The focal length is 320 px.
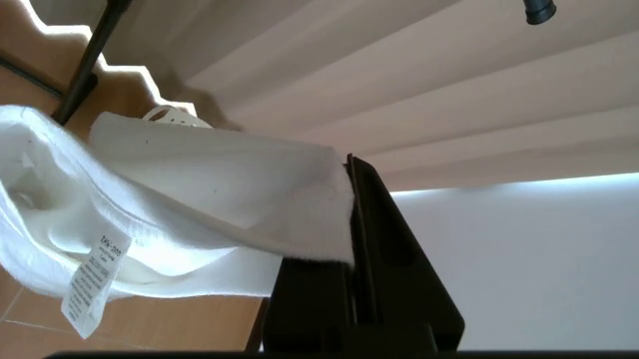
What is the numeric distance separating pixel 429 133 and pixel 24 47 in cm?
124.8

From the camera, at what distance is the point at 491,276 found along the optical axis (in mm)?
918

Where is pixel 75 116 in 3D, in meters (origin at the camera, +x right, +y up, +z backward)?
(-0.795, 0.213, -1.050)

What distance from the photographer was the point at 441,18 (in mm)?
630

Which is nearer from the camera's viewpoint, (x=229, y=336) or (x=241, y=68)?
(x=241, y=68)

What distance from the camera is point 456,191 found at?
3.689 feet

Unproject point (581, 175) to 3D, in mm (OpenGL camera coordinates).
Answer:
(699, 17, -865)

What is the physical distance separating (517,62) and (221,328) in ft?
4.469

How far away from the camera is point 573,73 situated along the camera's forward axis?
2.063 ft

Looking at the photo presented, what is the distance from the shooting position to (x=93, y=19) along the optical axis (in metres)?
1.045

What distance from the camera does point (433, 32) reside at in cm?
66.3

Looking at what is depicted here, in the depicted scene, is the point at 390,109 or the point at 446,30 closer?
the point at 446,30

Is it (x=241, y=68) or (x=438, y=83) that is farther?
(x=241, y=68)

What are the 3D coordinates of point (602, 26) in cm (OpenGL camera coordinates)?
(46.7, 25.7, -53.6)

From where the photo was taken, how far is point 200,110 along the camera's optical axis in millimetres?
1340

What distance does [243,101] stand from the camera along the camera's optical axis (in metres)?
1.154

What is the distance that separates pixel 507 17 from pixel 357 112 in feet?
1.548

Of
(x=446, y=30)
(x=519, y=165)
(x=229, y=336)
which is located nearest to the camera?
(x=446, y=30)

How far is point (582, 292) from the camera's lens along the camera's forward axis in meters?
0.769

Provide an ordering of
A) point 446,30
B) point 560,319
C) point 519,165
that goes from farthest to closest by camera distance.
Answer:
point 519,165 → point 560,319 → point 446,30

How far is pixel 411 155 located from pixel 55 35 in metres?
1.219

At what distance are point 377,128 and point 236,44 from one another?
1.579ft

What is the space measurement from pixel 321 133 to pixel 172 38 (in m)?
0.567
